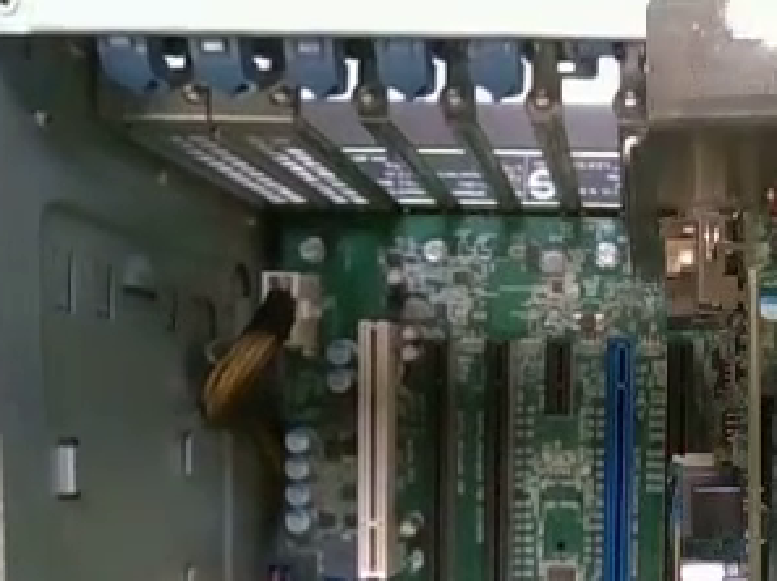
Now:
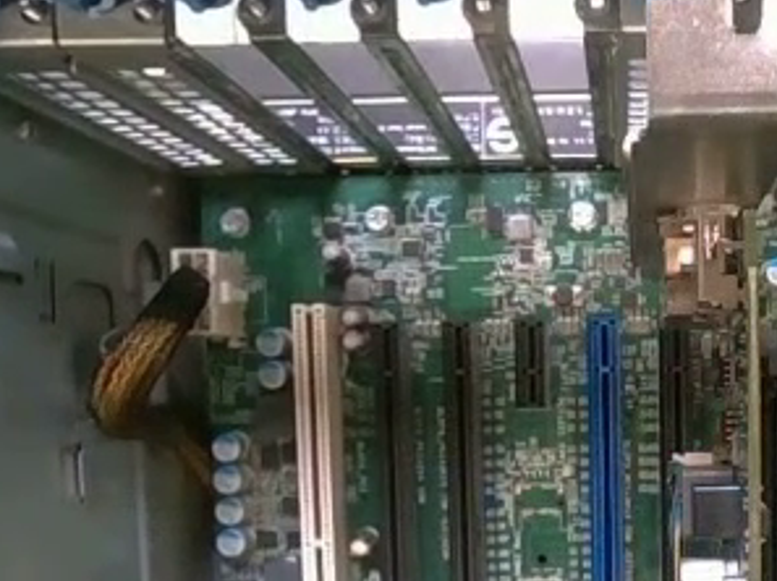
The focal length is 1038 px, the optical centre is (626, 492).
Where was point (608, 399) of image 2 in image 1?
[622, 410]
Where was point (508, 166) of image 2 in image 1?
[546, 210]
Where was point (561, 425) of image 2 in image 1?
[581, 431]
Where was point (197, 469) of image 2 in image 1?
[271, 457]
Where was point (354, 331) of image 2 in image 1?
[411, 345]
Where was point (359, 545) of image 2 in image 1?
[406, 527]
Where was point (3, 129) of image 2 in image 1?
[150, 177]
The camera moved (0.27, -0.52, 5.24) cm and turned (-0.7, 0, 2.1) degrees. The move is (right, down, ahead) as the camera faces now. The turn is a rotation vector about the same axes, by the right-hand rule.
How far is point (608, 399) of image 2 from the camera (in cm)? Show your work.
Same point in image 1: (622, 410)
Lens distortion: small
With the camera's turn undone = (622, 410) rotated by (0.7, 0, -2.1) degrees = (619, 397)
Disparity in x = 619 - 608 = 11 px
Pixels from centre = 619 - 626 = -7 px
Depth = (focal length * move right - pixels from centre * move ahead) / disparity = (1038 * 0.27 - (-7) * 5.24) / 11 = (280.26 - (-36.68)) / 11 = 316.94 / 11 = 28.8 cm
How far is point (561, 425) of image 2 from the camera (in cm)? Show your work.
Same point in image 1: (581, 431)
Lens distortion: small
With the camera's turn undone = (581, 431) rotated by (0.7, 0, -2.1) degrees = (579, 420)
Disparity in x = 579 - 561 = 18 px
Pixels from centre = 579 - 626 = -47 px
Depth = (focal length * move right - pixels from centre * move ahead) / disparity = (1038 * 0.27 - (-47) * 5.24) / 18 = (280.26 - (-246.28)) / 18 = 526.54 / 18 = 29.3 cm
